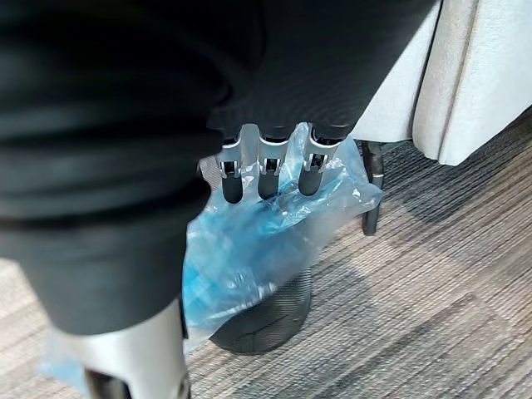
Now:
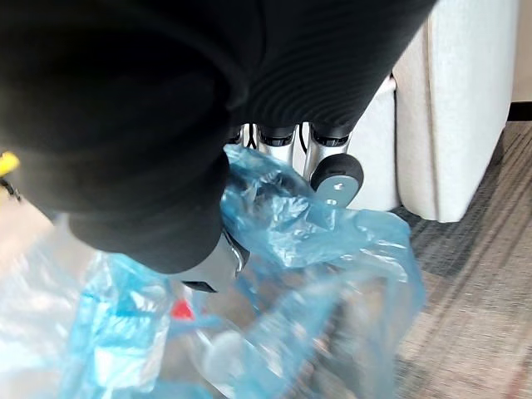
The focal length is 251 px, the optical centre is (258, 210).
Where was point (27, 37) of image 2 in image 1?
on the gripper
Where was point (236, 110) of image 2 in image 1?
on the gripper
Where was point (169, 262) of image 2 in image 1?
on the gripper
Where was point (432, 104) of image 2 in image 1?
[479, 16]
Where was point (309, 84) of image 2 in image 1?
on the gripper
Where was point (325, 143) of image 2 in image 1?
on the gripper
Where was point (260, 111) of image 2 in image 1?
on the gripper
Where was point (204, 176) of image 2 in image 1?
on the gripper
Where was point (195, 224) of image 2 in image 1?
on the gripper
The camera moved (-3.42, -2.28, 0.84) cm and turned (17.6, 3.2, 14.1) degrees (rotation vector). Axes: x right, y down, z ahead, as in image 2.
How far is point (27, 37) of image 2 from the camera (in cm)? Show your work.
In image 1: it moves with the camera, so can't triangulate
Estimated depth ≈ 3.4 cm
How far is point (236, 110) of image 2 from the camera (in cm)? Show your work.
In image 1: it moves with the camera, so can't triangulate
Estimated depth ≈ 6.7 cm
